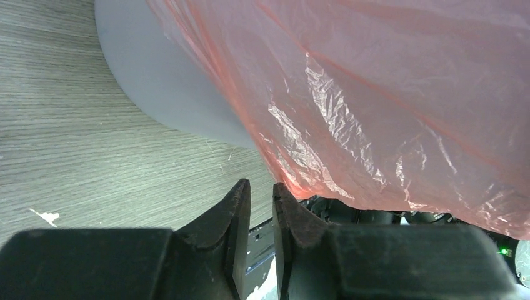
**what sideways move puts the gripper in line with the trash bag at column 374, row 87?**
Estimate: 4.0 centimeters right.

